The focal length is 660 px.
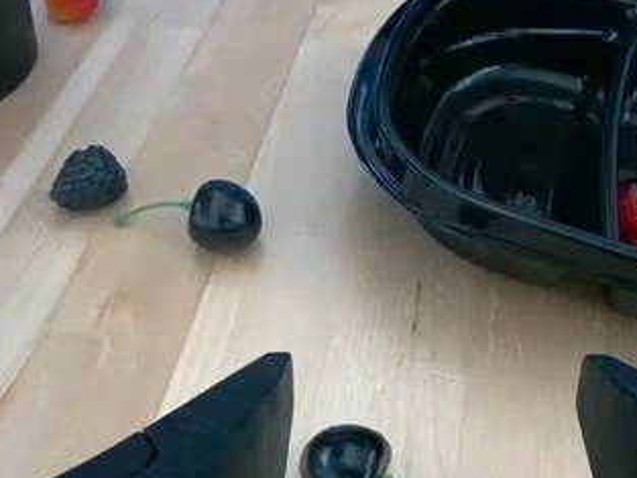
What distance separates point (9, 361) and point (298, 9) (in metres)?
0.216

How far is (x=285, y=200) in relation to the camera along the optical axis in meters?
0.261

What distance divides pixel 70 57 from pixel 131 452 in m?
0.280

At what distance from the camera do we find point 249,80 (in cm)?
30.5

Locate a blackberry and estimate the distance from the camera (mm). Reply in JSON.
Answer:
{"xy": [86, 177], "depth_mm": 248}

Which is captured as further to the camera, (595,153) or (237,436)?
(595,153)

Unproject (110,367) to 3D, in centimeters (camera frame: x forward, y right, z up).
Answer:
(21.7, -6.6, -4.2)

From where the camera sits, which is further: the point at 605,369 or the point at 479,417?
the point at 479,417

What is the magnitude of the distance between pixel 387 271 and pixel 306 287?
0.030 metres

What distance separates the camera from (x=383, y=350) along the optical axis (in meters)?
0.219

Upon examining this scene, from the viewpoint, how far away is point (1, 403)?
210mm

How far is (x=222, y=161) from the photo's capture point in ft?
0.897

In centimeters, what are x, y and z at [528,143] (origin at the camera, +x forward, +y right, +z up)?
(27.7, 9.0, 4.1)

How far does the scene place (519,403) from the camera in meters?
0.207

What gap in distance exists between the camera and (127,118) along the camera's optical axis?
11.37 inches

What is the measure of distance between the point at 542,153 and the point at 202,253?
5.73 inches

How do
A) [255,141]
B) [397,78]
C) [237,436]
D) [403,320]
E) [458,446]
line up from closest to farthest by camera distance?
[237,436] < [458,446] < [403,320] < [397,78] < [255,141]

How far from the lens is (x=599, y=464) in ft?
0.300

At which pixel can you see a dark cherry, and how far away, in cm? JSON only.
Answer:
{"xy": [344, 466], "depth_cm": 17.7}
